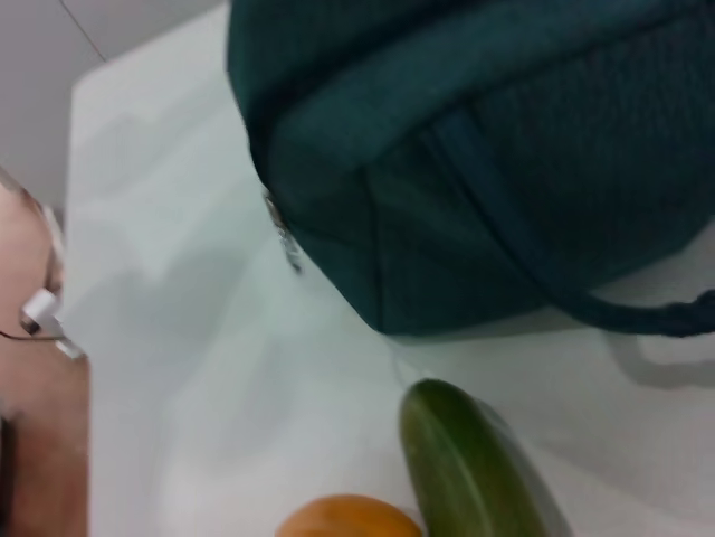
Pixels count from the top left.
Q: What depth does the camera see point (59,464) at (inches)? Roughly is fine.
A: Around 49 in.
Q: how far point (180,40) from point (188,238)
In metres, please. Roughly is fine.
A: They're about 0.29 m apart.
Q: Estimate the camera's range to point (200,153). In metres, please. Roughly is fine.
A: That's 0.54 m.
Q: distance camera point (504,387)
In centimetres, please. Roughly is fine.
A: It's about 32 cm away.
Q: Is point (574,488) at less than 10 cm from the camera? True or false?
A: false
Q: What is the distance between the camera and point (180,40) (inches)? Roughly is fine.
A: About 27 in.
